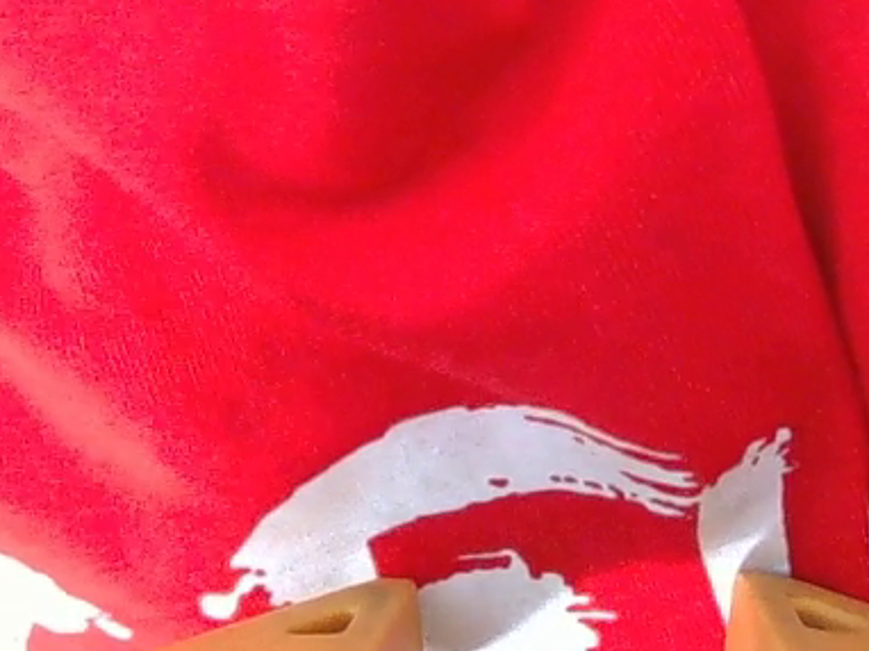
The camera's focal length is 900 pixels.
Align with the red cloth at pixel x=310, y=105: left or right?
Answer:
left
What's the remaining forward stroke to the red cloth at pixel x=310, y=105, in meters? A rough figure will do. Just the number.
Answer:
0.01
